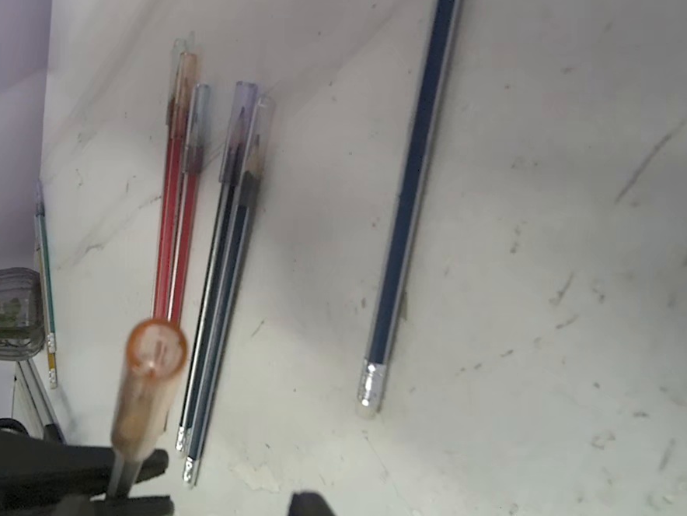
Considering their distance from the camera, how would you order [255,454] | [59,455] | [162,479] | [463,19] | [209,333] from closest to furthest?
1. [59,455]
2. [463,19]
3. [255,454]
4. [209,333]
5. [162,479]

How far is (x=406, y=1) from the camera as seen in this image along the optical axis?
0.611 feet

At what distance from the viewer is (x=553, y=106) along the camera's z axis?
15.6cm

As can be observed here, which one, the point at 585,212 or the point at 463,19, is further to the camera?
the point at 463,19

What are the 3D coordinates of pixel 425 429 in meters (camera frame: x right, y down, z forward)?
(0.022, 0.050, 0.185)

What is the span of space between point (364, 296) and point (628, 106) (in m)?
0.093

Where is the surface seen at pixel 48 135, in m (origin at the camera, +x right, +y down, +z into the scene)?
(-0.343, -0.134, 0.542)

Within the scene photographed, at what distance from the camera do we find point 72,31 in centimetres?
46.9

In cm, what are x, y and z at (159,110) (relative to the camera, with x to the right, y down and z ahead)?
(-12.0, -9.1, 32.3)

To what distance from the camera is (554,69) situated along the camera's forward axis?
6.13 inches

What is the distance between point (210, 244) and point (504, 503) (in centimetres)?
16.4

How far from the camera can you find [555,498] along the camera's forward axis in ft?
0.521

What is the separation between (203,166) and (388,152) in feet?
0.427

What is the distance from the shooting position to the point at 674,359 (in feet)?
0.464

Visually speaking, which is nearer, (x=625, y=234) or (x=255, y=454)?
(x=625, y=234)

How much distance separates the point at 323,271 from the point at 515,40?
98 millimetres

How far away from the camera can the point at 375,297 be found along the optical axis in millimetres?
197

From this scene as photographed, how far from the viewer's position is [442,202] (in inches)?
7.03

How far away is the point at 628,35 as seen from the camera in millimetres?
144

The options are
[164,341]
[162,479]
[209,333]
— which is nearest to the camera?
[164,341]

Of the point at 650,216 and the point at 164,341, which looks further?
the point at 650,216

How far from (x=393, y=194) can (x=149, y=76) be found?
0.227 meters

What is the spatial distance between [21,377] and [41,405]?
0.118 m
